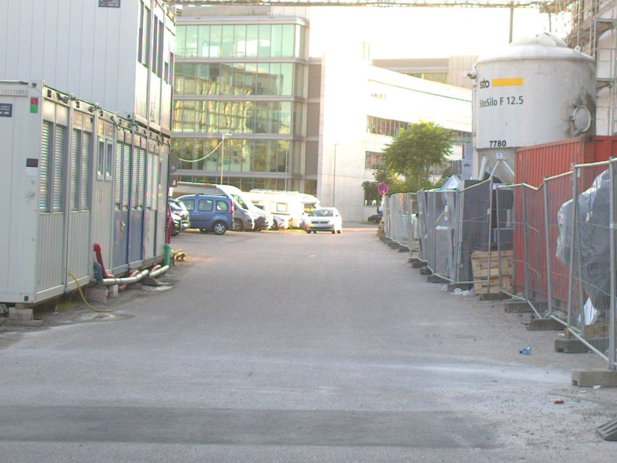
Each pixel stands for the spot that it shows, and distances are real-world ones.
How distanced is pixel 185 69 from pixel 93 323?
16.6 meters

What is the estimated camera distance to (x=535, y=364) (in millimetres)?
16420

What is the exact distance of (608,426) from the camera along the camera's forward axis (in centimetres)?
1151

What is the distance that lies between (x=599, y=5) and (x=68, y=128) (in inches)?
1779

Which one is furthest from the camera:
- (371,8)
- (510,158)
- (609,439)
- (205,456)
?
(371,8)

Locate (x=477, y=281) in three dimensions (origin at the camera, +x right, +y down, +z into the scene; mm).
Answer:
(3200, 943, 30173)

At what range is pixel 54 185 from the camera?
2039cm

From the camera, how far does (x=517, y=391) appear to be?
45.2ft

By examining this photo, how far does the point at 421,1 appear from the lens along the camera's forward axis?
3816 cm

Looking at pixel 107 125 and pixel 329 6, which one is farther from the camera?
pixel 329 6

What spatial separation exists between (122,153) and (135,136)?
1.18m

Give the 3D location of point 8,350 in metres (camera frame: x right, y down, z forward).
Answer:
(-3.22, 1.27, 17.24)

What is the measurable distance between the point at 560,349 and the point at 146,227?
1362 cm

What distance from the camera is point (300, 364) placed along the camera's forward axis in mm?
16207

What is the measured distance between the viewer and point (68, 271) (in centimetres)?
2195

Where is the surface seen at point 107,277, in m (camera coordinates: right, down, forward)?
(-3.17, 0.73, 25.38)

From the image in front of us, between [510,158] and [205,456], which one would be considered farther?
[510,158]

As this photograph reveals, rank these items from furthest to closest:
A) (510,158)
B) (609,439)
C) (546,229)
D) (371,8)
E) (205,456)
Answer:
(371,8)
(510,158)
(546,229)
(609,439)
(205,456)

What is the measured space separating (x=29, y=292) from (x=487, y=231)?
12699 mm

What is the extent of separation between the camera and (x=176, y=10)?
34366 mm

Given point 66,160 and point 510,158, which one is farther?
point 510,158

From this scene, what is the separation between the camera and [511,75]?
106 ft

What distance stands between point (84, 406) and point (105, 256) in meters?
12.9
